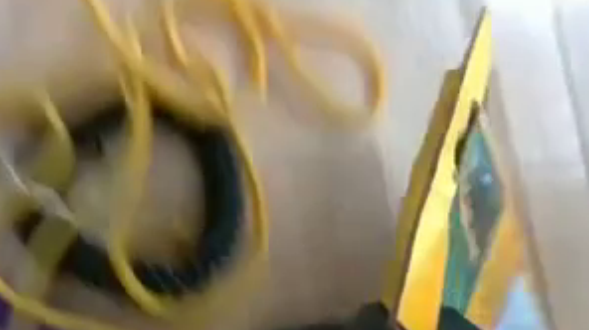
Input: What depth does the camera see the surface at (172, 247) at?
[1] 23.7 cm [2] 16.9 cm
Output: 2
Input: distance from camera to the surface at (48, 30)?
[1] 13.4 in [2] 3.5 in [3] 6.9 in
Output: 3
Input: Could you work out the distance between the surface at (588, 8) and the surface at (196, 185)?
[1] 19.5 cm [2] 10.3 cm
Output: 1
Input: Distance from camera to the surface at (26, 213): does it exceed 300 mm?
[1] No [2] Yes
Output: 1
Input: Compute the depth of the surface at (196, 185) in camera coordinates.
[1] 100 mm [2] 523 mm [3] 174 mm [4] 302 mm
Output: 3
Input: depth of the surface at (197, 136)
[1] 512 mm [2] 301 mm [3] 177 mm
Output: 3
